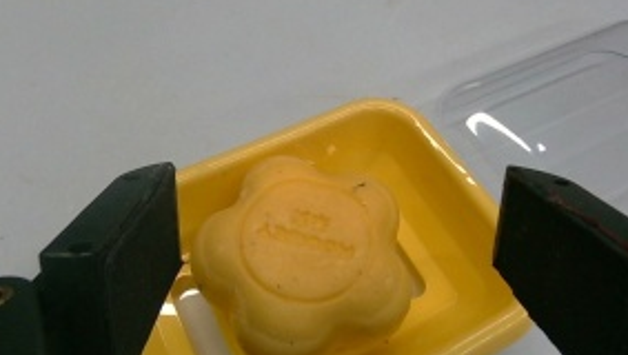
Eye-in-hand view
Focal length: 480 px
How far into the scene is the yellow soap dish at (x=442, y=178), counting from the camera? -> That's 6.6 in.
How far is the flower-shaped orange soap at (x=302, y=258) from me, looking through this camera? -> About 5.2 in.
I need to know: is the spot at pixel (x=347, y=203) nearer the camera than the spot at pixel (x=500, y=98) is? (Y/N) -> Y.
Range to the spot at pixel (x=38, y=96)? -> Close to 8.4 in.
I want to know how far the spot at pixel (x=489, y=298) is from the camera. -> The depth is 6.1 in.
Distance from camera: which is greater, the spot at pixel (x=547, y=54) or the spot at pixel (x=489, y=187)? -> It would be the spot at pixel (x=547, y=54).
